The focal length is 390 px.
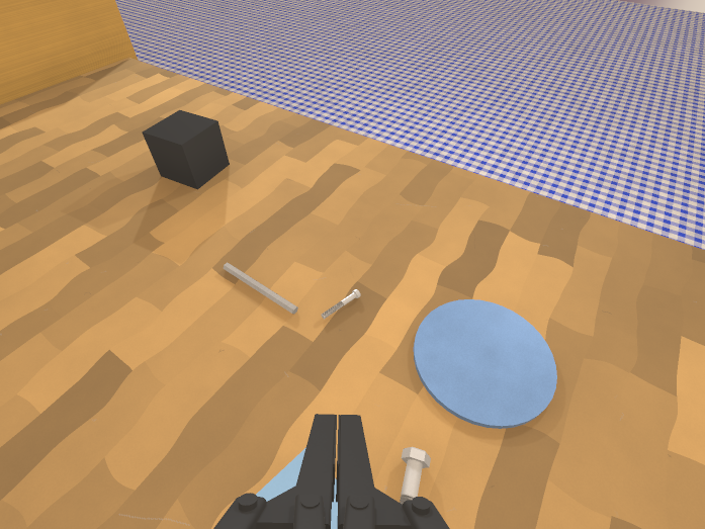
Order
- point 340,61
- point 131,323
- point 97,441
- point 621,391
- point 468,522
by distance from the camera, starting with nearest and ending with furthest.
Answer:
1. point 468,522
2. point 97,441
3. point 621,391
4. point 131,323
5. point 340,61

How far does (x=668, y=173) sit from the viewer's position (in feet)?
5.426

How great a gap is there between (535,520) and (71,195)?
0.419 metres

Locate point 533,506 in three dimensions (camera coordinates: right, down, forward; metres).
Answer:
(0.088, 0.117, 0.188)

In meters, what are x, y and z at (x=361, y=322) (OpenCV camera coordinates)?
(0.006, 0.039, 0.258)

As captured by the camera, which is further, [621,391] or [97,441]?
[621,391]

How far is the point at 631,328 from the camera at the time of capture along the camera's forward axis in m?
0.256

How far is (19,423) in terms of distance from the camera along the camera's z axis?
21.3 centimetres

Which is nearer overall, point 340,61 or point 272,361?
point 272,361

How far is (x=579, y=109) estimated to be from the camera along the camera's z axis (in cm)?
203.5

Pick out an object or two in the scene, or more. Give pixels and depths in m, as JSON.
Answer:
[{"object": "bolt", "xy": [341, 303], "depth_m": 0.263}, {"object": "coaster", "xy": [485, 363], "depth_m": 0.234}, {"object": "cube", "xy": [187, 148], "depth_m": 0.326}]

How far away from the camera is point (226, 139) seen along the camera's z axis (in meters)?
0.412

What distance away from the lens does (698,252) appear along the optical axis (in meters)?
0.303

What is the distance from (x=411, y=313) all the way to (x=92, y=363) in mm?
203

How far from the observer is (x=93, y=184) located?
35.8 cm

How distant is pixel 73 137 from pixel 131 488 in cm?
38.3

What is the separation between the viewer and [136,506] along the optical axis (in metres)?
0.187

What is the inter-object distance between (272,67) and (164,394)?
2.557 m
